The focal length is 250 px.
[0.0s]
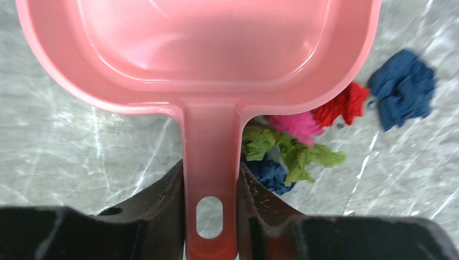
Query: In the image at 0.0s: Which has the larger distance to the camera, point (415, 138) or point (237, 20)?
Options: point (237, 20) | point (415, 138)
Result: point (415, 138)
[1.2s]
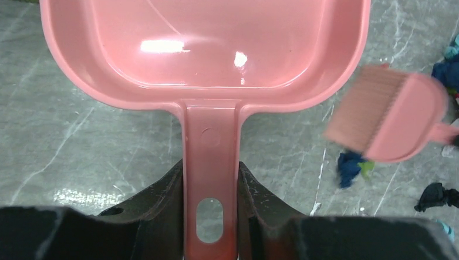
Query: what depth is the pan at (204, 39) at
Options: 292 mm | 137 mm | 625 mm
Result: 137 mm
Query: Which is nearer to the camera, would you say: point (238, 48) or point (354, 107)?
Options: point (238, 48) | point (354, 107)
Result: point (238, 48)
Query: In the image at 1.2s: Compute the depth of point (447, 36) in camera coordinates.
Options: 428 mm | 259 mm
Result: 428 mm
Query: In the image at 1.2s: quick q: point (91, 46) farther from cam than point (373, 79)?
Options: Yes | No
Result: No
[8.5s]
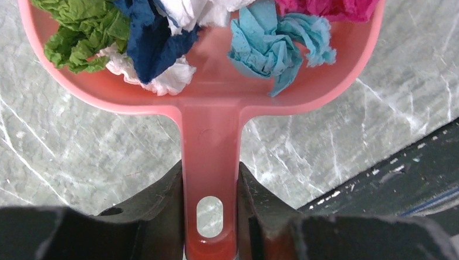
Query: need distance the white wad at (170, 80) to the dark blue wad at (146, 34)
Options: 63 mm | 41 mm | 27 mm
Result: 27 mm
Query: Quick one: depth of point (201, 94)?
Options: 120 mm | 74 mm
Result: 120 mm
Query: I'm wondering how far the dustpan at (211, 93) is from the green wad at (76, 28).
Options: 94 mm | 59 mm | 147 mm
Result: 59 mm
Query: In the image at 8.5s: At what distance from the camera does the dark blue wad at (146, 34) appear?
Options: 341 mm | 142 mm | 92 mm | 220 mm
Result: 92 mm
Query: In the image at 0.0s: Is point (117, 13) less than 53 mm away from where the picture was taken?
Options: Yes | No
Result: No
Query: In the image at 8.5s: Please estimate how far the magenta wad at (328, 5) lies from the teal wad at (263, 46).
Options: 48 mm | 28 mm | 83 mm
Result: 28 mm
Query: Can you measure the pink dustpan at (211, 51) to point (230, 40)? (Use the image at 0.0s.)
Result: 12 mm
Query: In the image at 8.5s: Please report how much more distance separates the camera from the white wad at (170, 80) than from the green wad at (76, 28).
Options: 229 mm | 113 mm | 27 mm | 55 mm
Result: 27 mm
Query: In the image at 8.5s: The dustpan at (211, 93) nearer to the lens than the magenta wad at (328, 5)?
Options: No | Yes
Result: No
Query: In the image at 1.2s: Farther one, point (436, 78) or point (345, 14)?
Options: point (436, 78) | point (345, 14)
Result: point (436, 78)
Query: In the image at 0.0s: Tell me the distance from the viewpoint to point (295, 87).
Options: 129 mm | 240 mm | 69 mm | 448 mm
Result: 129 mm
